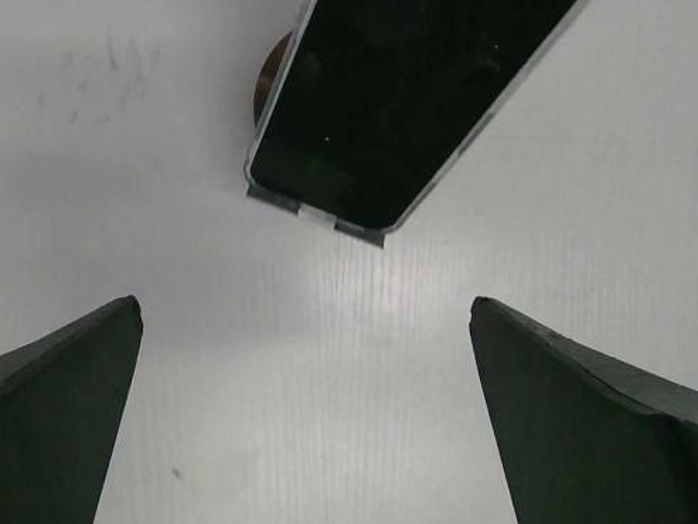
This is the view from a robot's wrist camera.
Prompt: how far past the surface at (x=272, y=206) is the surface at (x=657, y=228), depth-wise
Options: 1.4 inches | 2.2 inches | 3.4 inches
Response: 2.2 inches

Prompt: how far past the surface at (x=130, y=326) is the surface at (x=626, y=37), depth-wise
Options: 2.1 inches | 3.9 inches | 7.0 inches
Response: 7.0 inches

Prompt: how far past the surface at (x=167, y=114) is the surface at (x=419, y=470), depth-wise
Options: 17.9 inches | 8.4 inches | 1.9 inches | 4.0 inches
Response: 1.9 inches

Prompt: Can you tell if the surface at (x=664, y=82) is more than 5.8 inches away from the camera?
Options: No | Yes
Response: Yes

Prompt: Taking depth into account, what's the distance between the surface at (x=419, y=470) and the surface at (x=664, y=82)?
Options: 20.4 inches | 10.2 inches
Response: 10.2 inches

